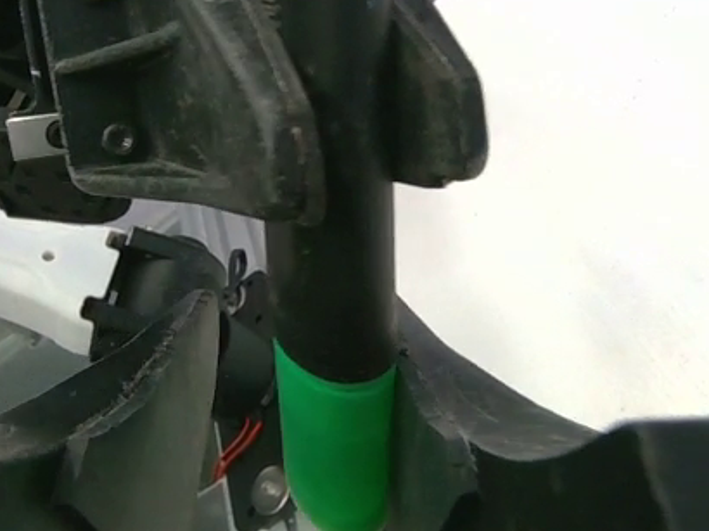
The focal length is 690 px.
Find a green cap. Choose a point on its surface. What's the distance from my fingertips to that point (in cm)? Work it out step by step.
Where the fingertips would meet: at (290, 302), depth ≈ 14.9 cm
Green cap: at (336, 424), depth ≈ 9.2 cm
Forward = object depth - fingertip depth = 9.2 - 14.9 = -5.7 cm
Right of the fingertips ≈ 0.8 cm
Down from the fingertips ≈ 0.9 cm
Total distance = √(forward² + right² + down²) = √((-5.7)² + 0.8² + 0.9²) = 5.8 cm
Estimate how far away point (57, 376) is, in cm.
65.1
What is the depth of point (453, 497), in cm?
5.9
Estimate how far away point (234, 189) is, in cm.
8.2
